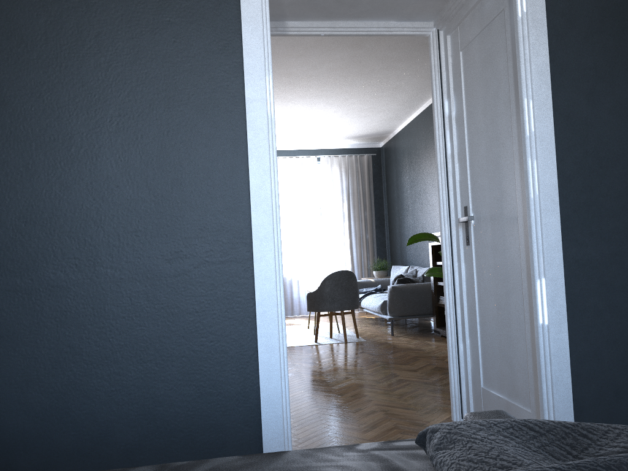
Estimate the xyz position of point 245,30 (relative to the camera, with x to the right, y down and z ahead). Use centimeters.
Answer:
(-25, -77, 196)

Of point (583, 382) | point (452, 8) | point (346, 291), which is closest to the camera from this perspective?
point (583, 382)

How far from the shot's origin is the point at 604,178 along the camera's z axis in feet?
7.04

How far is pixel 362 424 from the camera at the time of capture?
9.99 ft

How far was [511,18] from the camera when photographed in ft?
7.62

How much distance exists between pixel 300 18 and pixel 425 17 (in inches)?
27.2

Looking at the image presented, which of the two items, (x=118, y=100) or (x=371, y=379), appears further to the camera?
(x=371, y=379)

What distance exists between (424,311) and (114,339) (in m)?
4.95

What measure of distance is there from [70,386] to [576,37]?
2.30 meters

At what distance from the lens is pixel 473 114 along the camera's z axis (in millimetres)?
2758

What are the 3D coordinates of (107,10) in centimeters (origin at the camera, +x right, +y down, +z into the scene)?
(-73, -83, 193)

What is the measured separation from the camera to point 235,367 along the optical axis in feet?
6.36

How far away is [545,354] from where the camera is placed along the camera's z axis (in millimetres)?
2072

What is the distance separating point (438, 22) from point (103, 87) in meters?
1.90

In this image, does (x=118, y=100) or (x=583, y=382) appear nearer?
(x=118, y=100)

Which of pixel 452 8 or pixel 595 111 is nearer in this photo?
pixel 595 111

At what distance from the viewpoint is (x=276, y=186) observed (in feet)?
6.49

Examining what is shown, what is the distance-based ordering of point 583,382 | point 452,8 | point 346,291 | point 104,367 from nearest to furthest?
1. point 104,367
2. point 583,382
3. point 452,8
4. point 346,291

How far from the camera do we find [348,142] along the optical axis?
31.6 ft

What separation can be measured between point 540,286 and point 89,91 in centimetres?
180

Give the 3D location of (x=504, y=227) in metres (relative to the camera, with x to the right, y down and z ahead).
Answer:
(0.87, -0.08, 2.50)

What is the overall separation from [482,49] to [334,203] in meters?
6.99

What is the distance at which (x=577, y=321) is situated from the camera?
211cm
